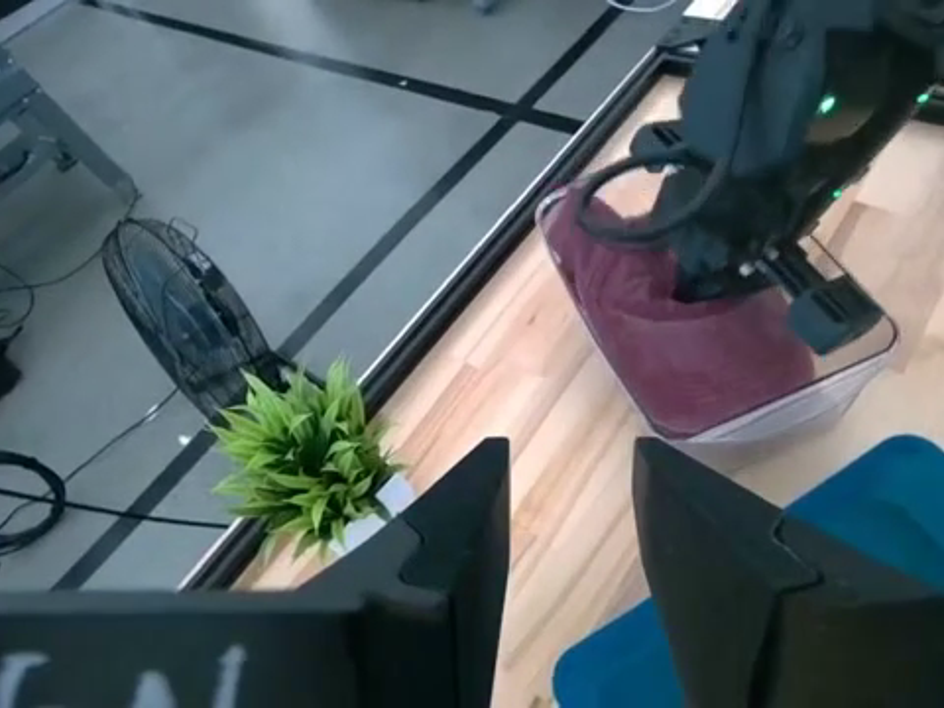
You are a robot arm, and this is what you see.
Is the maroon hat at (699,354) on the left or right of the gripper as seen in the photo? right
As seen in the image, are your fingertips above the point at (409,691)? yes
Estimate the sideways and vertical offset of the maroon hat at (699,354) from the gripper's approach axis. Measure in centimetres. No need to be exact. right: 10 cm, down: 8 cm
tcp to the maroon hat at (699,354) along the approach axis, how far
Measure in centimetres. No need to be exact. about 28 cm
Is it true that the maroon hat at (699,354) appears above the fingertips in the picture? yes
